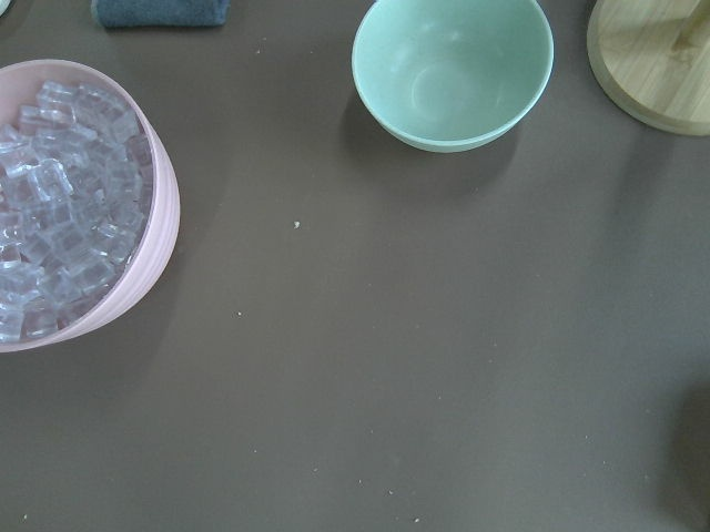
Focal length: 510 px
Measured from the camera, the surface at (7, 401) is 41.2 centimeters away.
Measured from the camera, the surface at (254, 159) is 41.9 centimeters away.
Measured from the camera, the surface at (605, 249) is 36.5 centimeters away.
